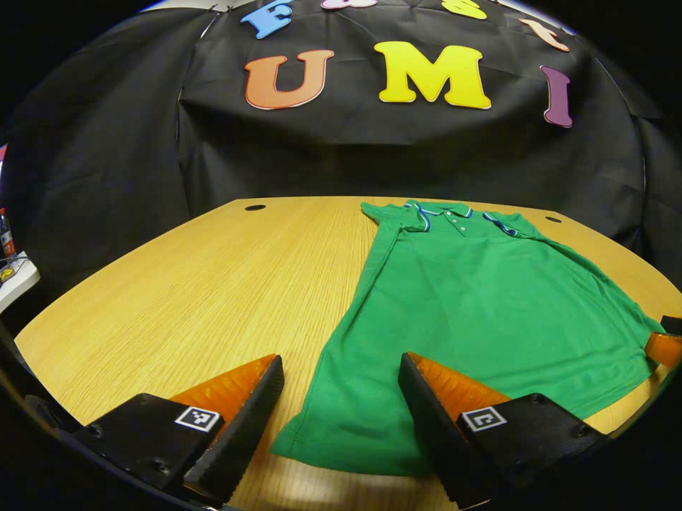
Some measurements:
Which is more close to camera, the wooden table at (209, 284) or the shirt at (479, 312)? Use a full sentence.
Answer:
Of the shirt at (479, 312) and the wooden table at (209, 284), the one nearer the lens is the shirt.
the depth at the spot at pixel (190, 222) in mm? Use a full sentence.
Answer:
The range from the camera to the spot at pixel (190, 222) is 435 mm.
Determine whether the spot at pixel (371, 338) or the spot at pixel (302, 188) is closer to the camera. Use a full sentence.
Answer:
The nearer to the camera, of the spot at pixel (371, 338) and the spot at pixel (302, 188), is the spot at pixel (371, 338).
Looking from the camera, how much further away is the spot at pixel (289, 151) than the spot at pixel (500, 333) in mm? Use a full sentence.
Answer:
The range offset of the spot at pixel (289, 151) beyond the spot at pixel (500, 333) is 448 mm.
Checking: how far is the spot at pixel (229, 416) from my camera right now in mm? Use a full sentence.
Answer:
Relative to the camera, the spot at pixel (229, 416) sits at a depth of 64 mm.
